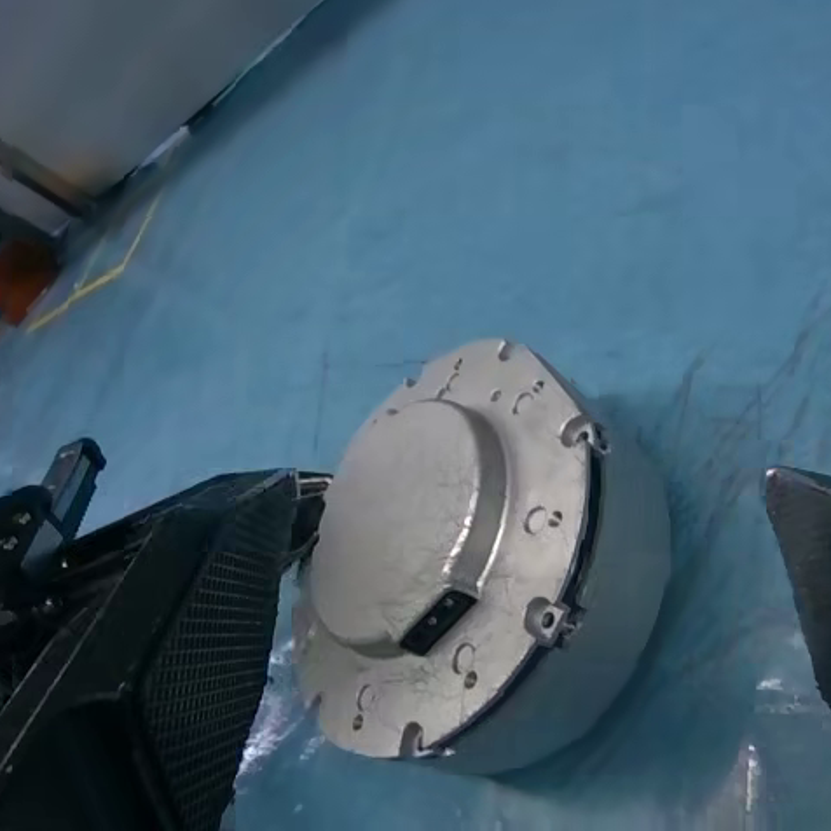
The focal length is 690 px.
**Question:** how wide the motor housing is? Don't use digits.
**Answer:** Nine centimetres

